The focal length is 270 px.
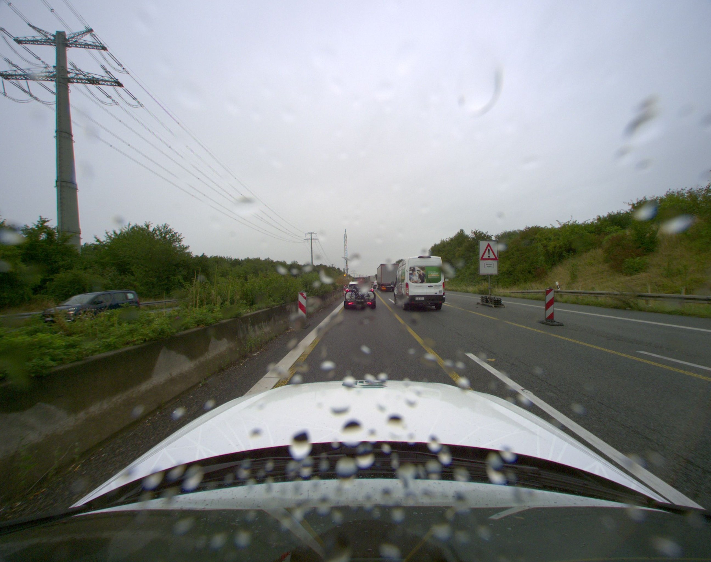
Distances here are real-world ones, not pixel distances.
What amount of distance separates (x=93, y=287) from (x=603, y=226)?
1917 inches

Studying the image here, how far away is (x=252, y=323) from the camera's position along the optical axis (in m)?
6.12

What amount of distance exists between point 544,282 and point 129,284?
42275 mm

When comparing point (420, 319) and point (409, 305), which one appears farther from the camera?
point (409, 305)

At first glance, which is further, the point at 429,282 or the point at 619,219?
the point at 619,219

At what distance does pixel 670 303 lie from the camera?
1185 cm

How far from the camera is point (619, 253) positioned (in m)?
19.5

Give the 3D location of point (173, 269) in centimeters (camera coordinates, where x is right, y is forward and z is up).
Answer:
(-2382, 3394, 128)

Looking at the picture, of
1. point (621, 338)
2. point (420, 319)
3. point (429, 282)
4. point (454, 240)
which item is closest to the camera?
point (621, 338)

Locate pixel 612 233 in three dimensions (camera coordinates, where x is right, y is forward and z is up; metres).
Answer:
(21.94, 23.17, 3.97)

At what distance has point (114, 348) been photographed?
3.06m

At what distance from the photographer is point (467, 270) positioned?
46592 millimetres

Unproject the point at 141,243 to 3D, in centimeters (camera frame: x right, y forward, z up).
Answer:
(-2411, 2932, 389)

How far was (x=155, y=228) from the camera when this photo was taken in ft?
103

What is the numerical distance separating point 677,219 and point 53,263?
5812 centimetres

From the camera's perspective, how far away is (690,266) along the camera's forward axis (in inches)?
554

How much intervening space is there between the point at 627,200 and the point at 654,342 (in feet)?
115

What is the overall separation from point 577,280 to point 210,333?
26498mm

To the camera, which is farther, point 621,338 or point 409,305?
point 409,305

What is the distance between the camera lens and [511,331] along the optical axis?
305 inches

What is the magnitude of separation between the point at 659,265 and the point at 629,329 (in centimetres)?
1522

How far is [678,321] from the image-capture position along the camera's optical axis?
893cm

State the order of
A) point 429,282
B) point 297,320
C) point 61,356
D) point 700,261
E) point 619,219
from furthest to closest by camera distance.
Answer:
1. point 619,219
2. point 700,261
3. point 429,282
4. point 297,320
5. point 61,356
